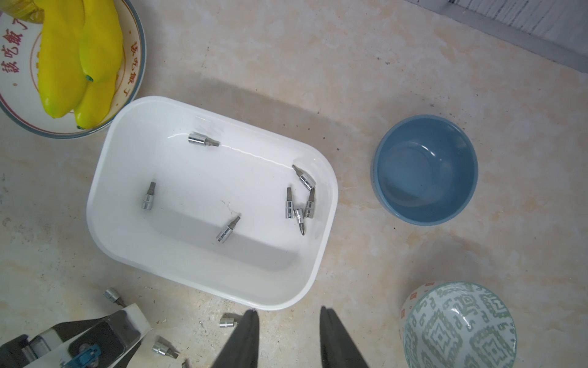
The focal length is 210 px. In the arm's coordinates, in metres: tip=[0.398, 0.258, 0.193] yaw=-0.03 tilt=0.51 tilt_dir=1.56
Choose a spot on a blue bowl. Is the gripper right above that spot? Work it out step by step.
Blue bowl: at (426, 172)
Going straight down, the gripper lands at: (292, 240)
Error right in the image ≈ 0.176 m
Error up in the image ≈ 0.084 m
Image right, in the arm's axes = (cos(yaw), sin(yaw)) = (cos(-0.03), sin(-0.03)) = (1.000, -0.030)
Image up, in the arm's axes = (-sin(yaw), cos(yaw)) = (0.030, 1.000)
Move = error right × image right + error up × image up = 0.176 × (1.000, -0.030) + 0.084 × (0.030, 1.000) = (0.179, 0.079) m
Target = tip + move = (0.398, 0.258) + (0.179, 0.079) = (0.577, 0.337) m
Length of the move = √(0.179² + 0.079²) = 0.196 m
Lined up (within 0.02 m)? 0.196 ≥ 0.02, so no
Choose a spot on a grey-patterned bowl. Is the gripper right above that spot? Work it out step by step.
Grey-patterned bowl: at (458, 325)
Going straight down, the gripper lands at: (292, 240)
Error right in the image ≈ 0.209 m
Error up in the image ≈ -0.094 m
Image right, in the arm's axes = (cos(yaw), sin(yaw)) = (cos(-0.03), sin(-0.03)) = (1.000, -0.030)
Image up, in the arm's axes = (-sin(yaw), cos(yaw)) = (0.030, 1.000)
Move = error right × image right + error up × image up = 0.209 × (1.000, -0.030) + (-0.094) × (0.030, 1.000) = (0.206, -0.100) m
Target = tip + move = (0.398, 0.258) + (0.206, -0.100) = (0.604, 0.158) m
Length of the move = √(0.206² + (-0.100)²) = 0.229 m
Lined up (within 0.02 m)? 0.229 ≥ 0.02, so no
